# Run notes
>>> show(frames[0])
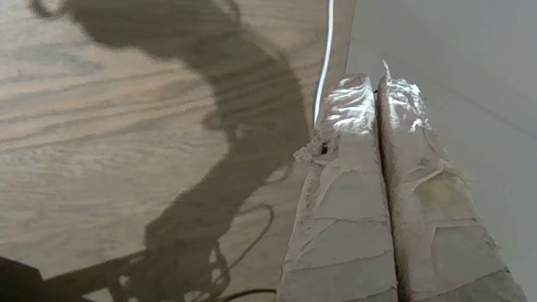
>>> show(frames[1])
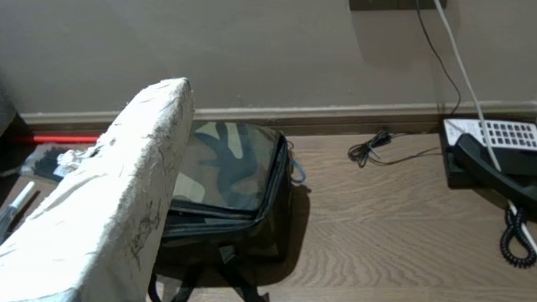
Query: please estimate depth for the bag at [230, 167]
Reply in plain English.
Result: I'd say 81.7 cm.
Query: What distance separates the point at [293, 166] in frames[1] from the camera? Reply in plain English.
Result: Its depth is about 103.2 cm.
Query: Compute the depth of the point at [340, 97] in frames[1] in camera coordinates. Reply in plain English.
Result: I'd estimate 100.7 cm.
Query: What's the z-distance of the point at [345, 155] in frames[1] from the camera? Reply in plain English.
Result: It's about 103.2 cm away.
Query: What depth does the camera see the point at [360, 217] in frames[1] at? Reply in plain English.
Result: I'd say 92.1 cm.
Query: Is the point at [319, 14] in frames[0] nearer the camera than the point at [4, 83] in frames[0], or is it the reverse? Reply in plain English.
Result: The nearer one is the point at [4, 83] in frames[0].
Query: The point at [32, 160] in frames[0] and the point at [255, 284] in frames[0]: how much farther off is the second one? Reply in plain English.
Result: Something like 31.3 cm.
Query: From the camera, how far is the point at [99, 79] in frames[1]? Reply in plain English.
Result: Close to 105.7 cm.
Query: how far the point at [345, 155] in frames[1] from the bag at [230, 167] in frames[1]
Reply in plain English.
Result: 31.9 cm
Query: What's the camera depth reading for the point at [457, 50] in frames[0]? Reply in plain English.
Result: It's roughly 53.6 cm from the lens.
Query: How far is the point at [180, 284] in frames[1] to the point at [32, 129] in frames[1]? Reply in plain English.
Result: Approximately 58.0 cm.
